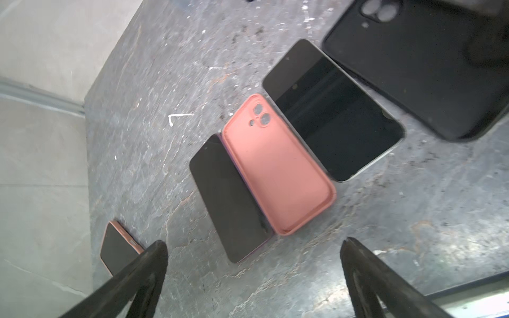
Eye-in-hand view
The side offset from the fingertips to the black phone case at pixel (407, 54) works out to 14.0 cm right.
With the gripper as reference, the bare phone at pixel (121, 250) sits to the left.
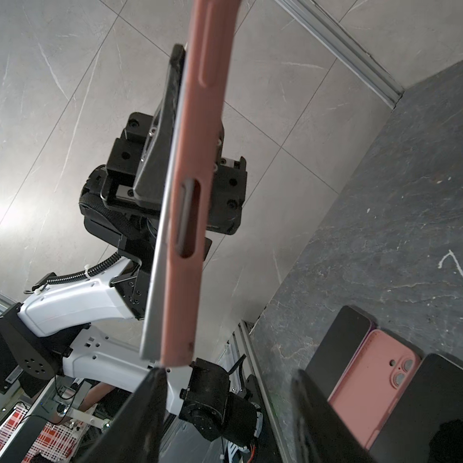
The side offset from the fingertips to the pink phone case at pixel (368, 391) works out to 17.1 cm right.
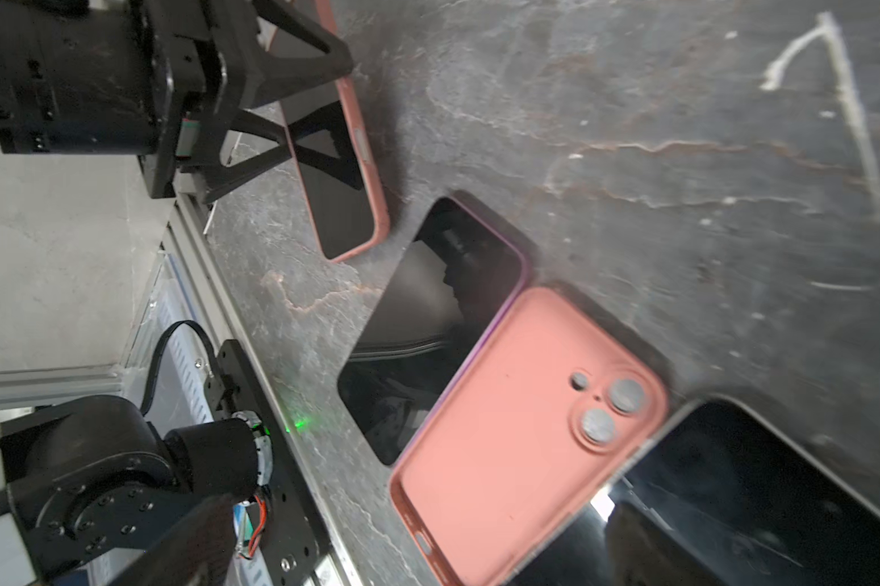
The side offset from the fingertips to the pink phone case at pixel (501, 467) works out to 4.3 cm right.
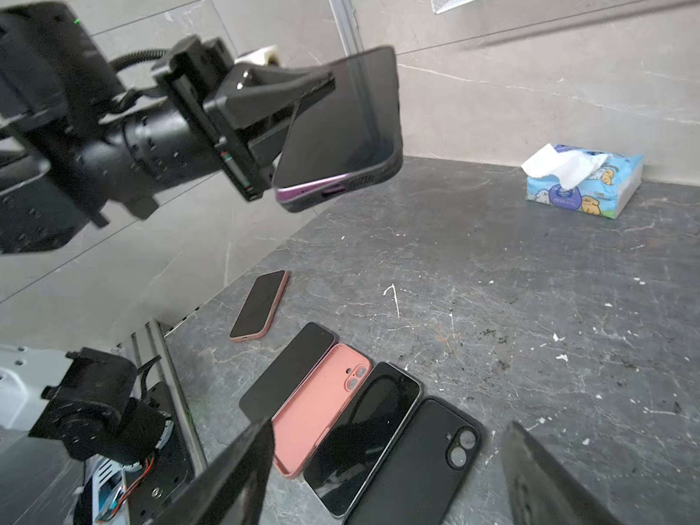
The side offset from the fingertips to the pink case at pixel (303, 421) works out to 9.9 cm left.
